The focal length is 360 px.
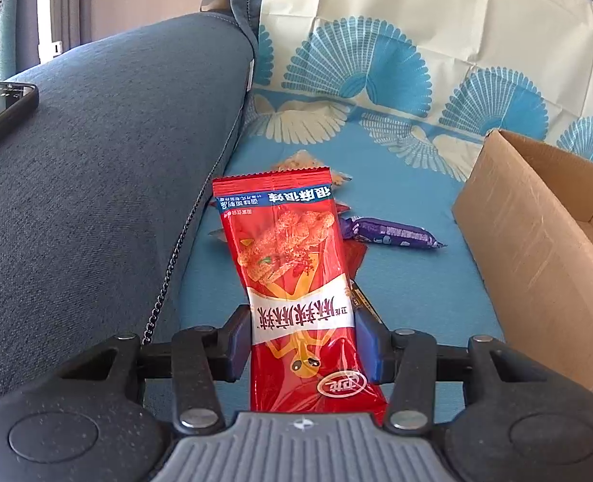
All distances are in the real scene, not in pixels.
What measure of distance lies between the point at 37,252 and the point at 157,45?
263 mm

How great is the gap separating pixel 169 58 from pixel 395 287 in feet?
0.99

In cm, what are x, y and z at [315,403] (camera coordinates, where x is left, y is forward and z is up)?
(-0.8, 14.1, -6.9)

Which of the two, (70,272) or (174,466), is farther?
(70,272)

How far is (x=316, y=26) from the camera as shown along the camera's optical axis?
50.9 cm

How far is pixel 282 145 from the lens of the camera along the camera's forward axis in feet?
1.64

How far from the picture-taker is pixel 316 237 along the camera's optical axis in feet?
0.55

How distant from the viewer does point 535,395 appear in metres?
0.06

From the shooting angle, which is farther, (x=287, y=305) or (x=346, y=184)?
(x=346, y=184)

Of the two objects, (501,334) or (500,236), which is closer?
(501,334)

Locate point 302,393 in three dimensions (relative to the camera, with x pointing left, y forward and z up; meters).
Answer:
(-0.002, 0.142, -0.065)

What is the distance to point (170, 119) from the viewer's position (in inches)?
9.50

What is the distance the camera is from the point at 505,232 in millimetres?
318

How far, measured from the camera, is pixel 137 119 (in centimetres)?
20.5

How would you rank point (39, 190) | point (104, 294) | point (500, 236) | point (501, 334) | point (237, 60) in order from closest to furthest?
1. point (39, 190)
2. point (104, 294)
3. point (501, 334)
4. point (500, 236)
5. point (237, 60)

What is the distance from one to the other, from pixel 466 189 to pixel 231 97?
0.31 metres

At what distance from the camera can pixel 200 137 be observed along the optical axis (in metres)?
0.30

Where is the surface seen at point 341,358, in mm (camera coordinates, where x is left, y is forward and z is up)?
(-19, 147, -51)

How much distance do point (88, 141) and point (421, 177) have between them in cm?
45.1

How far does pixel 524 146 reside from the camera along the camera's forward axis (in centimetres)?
36.9

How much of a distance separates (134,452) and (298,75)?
592mm

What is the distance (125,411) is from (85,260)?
10.4cm

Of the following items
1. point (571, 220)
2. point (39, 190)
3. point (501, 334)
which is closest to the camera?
point (39, 190)
